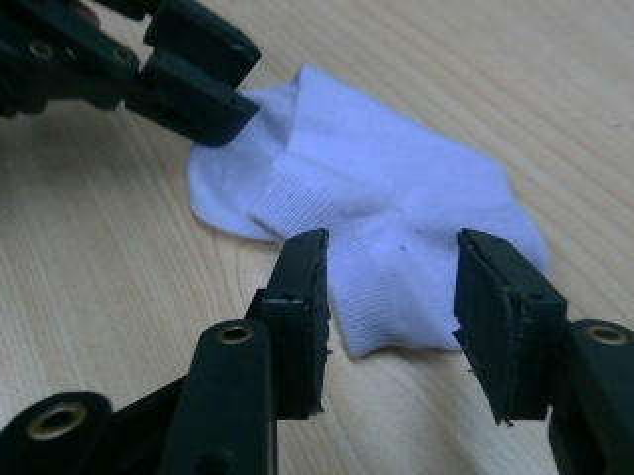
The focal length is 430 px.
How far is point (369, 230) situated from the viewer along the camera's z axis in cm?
14.0

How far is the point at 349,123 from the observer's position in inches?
6.41

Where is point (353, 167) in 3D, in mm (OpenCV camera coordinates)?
(14, -25, 155)

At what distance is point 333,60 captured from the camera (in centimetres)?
20.9

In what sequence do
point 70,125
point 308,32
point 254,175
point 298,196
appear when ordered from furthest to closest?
1. point 308,32
2. point 70,125
3. point 254,175
4. point 298,196

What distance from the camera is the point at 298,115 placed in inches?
6.49

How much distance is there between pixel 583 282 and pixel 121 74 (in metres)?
0.16

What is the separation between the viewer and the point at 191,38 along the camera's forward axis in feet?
0.53

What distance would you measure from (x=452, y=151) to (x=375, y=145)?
0.095 ft

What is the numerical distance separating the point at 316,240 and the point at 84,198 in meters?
0.13

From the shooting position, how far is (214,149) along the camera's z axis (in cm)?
17.1

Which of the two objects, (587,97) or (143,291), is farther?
(587,97)

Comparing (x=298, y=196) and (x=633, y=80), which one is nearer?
(x=298, y=196)

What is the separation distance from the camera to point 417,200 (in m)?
0.15

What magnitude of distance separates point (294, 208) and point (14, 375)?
0.334 ft

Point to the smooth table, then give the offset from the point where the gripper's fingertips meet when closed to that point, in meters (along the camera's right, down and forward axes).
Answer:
(629,119), offset (0.112, -0.056, 0.058)

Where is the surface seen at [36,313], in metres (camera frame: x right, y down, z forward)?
(-0.094, 0.026, 0.154)

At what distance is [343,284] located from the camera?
12.7 cm
